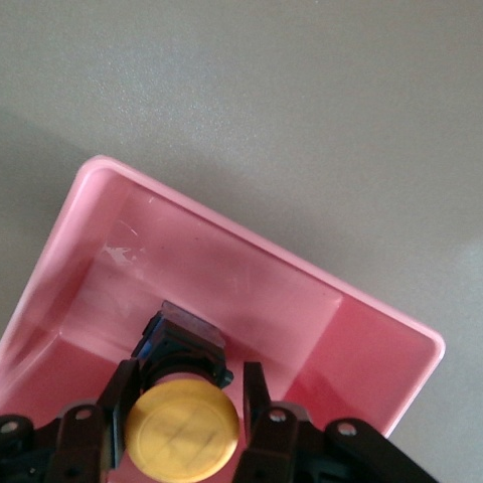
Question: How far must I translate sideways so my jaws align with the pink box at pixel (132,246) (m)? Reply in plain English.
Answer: I need to move sideways to line up with the pink box at pixel (132,246), and the move is 0.032 meters to the left.

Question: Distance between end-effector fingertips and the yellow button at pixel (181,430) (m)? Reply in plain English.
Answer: Distance from the claw tips to the yellow button at pixel (181,430) is estimated at 0.036 meters.

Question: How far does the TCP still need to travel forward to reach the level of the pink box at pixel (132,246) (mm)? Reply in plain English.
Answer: In the gripper's forward direction, the gap from the tips to the pink box at pixel (132,246) measures 37 millimeters.

